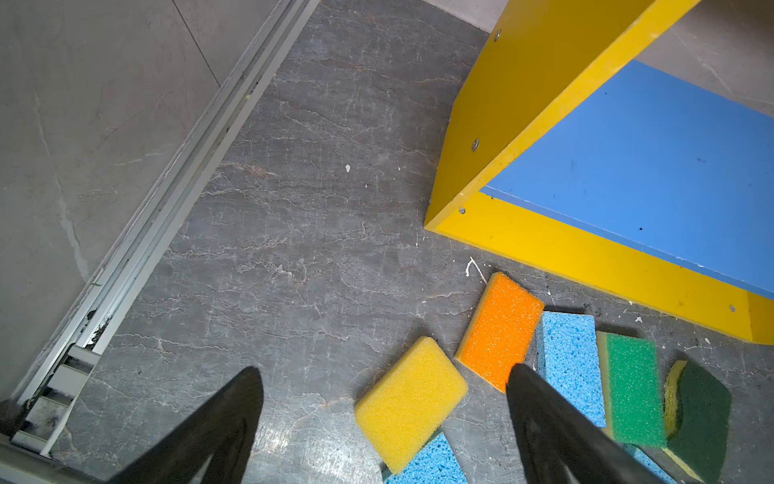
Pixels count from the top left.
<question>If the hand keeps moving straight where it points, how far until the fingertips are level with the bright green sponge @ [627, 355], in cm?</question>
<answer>about 17.5 cm</answer>
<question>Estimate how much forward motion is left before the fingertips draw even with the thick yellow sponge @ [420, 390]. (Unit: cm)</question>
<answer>about 12.7 cm</answer>
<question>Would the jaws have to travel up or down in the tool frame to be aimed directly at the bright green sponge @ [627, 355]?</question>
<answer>down</answer>
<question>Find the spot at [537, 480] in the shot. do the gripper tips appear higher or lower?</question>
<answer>higher</answer>
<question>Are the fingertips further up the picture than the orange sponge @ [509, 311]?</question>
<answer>no</answer>
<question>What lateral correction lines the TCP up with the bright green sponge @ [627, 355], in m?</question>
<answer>0.308 m right</answer>
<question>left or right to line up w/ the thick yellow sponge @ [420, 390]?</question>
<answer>right</answer>
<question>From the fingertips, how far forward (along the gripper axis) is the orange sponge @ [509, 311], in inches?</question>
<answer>about 7.6 in</answer>
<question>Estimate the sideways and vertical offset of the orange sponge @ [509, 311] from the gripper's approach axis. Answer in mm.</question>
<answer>155 mm right / 147 mm down</answer>
